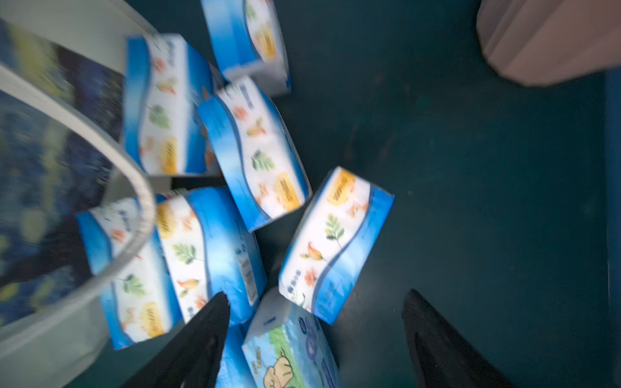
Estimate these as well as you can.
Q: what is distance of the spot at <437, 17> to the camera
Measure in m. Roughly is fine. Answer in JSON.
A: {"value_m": 0.31}
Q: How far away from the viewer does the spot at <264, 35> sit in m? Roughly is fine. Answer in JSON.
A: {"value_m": 0.23}
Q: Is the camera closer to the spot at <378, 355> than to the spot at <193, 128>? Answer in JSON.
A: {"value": false}
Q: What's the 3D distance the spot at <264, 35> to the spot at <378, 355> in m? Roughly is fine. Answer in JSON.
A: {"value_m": 0.40}
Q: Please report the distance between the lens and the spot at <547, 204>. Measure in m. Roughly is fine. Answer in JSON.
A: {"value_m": 0.29}
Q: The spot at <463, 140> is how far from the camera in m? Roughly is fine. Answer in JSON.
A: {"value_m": 0.30}
